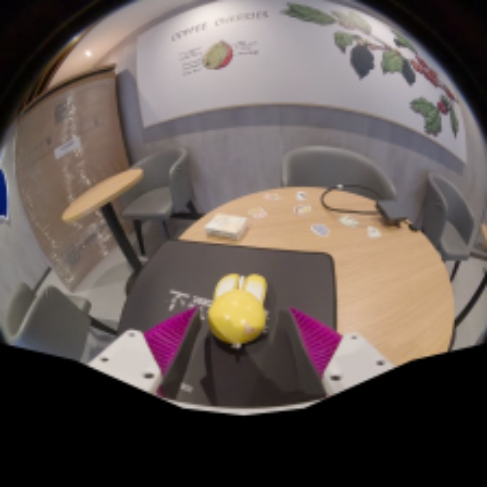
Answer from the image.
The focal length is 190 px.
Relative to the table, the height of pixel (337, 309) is 0 mm.
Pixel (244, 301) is 45 mm above the table.
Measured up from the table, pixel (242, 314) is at 43 mm.
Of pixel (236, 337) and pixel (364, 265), pixel (364, 265) is lower.
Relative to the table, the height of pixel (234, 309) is 46 mm.
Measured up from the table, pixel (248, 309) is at 43 mm.
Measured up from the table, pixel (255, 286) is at 32 mm.
